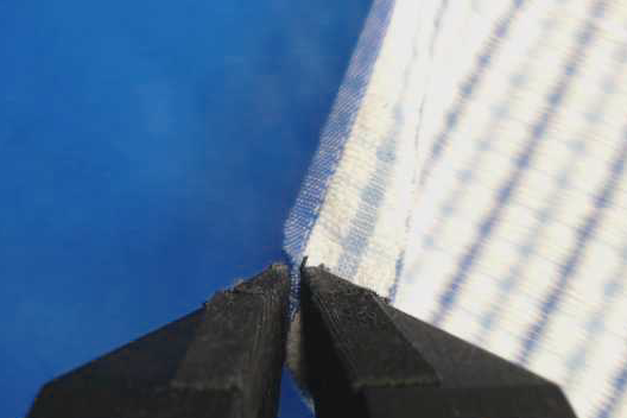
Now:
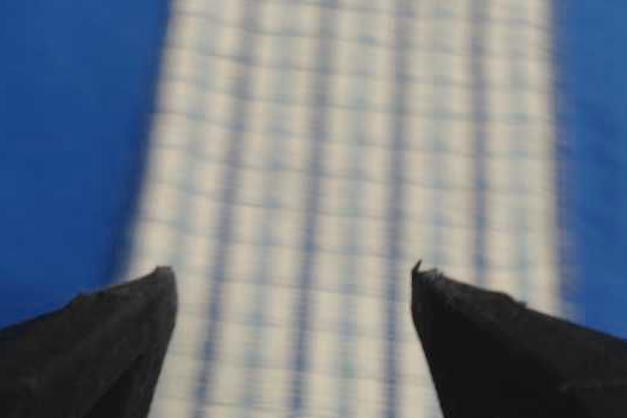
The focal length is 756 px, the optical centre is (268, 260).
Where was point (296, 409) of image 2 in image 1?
out of view
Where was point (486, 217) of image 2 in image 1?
out of view
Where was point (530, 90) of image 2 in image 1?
out of view
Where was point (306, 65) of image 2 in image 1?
out of view
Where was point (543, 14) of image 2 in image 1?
out of view
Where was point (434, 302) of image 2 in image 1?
on the gripper
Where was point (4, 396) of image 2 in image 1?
on the gripper
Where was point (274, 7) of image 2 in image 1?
out of view
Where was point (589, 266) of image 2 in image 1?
out of view
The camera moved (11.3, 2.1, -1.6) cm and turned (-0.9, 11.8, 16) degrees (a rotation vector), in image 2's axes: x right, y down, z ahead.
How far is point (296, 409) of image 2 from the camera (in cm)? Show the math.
Match in image 1: out of view, so can't triangulate
Estimated depth ≈ 22.6 cm
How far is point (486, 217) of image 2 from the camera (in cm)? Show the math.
Match in image 1: out of view, so can't triangulate
Estimated depth ≈ 24.8 cm
